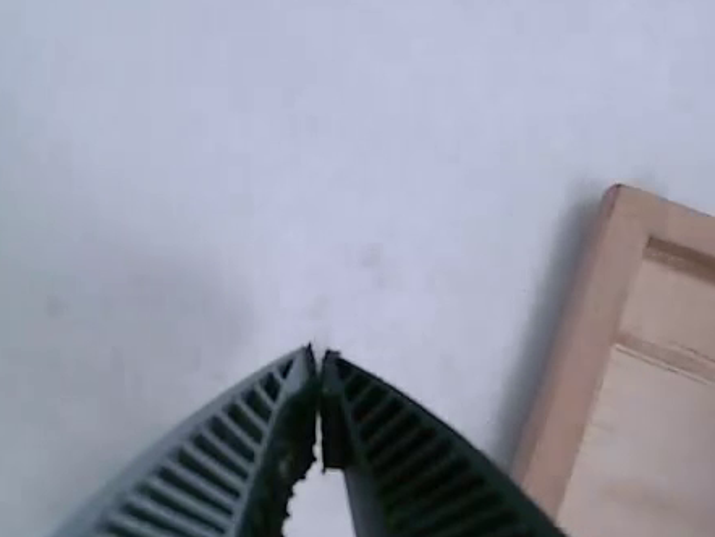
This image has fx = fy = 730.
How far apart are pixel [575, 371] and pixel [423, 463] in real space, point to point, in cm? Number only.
7.6

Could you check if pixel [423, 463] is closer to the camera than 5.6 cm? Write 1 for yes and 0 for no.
0

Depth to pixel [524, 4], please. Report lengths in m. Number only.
0.173

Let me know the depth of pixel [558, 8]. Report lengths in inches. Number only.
6.8

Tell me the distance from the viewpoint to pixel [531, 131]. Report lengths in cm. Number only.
17.2

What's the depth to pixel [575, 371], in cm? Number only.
16.4

